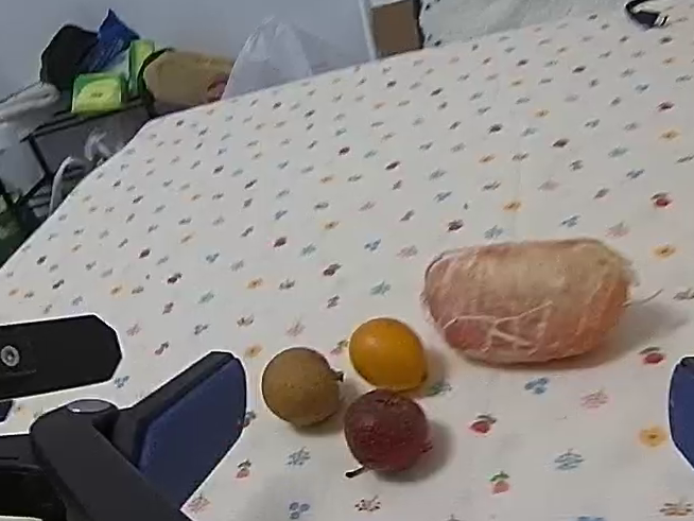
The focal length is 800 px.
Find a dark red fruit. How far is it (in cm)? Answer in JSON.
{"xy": [387, 432], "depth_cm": 21.8}
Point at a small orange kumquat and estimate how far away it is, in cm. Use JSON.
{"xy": [387, 352], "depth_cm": 24.9}
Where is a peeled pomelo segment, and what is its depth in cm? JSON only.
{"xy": [525, 299], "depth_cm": 24.4}
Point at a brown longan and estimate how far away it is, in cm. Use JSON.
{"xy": [302, 387], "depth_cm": 24.5}
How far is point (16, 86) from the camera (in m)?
2.016
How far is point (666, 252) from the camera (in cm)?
27.9
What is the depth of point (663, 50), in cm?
43.8
